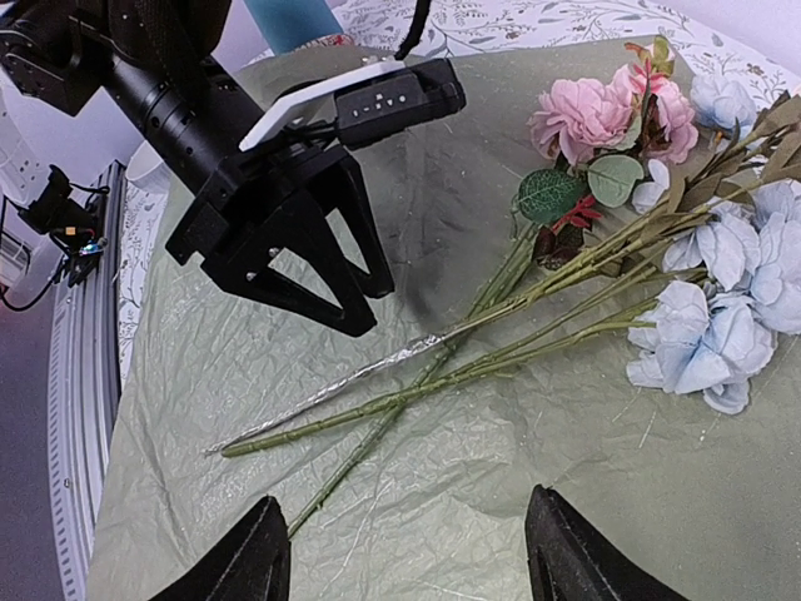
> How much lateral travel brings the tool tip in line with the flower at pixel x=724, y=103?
217 millimetres right, roughly.
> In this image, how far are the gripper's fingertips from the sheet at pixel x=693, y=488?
Around 147 millimetres, I'd say.
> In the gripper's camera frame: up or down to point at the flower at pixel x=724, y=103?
Up, in its own frame.
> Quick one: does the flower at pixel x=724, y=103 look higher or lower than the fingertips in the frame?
The flower at pixel x=724, y=103 is higher in the frame.
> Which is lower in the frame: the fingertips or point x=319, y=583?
Point x=319, y=583 is lower in the frame.
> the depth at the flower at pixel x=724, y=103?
The depth is 211 millimetres.
